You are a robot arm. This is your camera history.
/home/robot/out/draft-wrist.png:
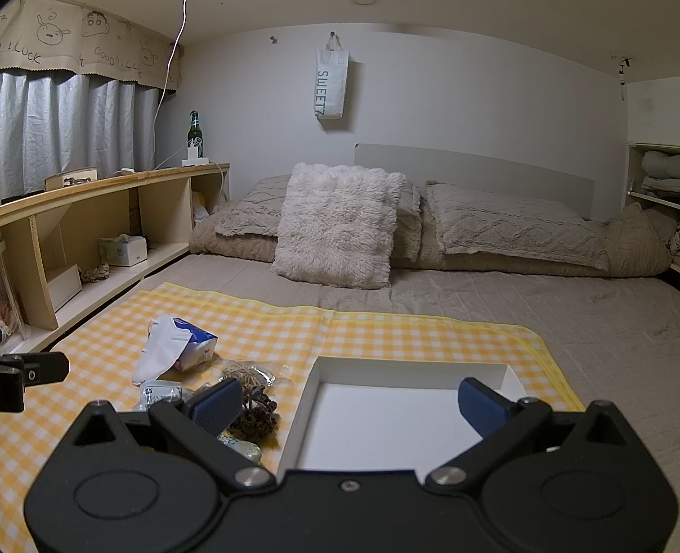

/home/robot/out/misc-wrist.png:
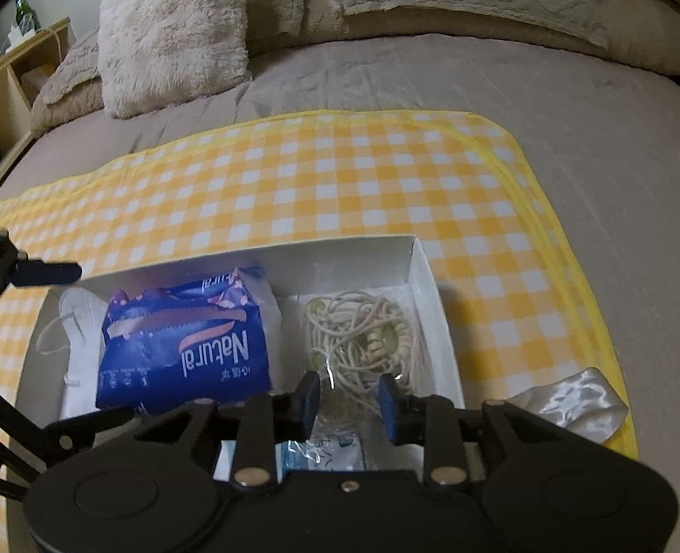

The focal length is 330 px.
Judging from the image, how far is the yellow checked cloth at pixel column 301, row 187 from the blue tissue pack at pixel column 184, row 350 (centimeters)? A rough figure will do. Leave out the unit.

19

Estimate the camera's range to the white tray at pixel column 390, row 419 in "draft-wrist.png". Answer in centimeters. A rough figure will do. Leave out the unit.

43

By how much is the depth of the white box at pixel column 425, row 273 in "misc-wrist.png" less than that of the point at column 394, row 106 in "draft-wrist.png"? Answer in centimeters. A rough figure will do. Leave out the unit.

104

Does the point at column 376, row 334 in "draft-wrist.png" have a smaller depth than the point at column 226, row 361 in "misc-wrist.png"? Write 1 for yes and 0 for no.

0

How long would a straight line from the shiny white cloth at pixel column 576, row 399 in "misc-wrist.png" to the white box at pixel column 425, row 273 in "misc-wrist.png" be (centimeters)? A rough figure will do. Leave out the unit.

12

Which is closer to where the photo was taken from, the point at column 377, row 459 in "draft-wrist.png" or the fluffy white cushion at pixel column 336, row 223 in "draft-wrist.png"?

point at column 377, row 459 in "draft-wrist.png"

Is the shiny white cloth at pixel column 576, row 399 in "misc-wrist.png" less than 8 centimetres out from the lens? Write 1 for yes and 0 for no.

0

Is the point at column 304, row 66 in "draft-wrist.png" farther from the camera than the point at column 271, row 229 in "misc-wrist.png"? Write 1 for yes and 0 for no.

1

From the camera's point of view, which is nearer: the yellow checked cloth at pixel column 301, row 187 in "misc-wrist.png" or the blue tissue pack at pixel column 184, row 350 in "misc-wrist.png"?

blue tissue pack

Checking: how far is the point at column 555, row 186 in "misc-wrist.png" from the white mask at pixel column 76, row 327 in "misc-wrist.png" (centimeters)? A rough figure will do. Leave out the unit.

46

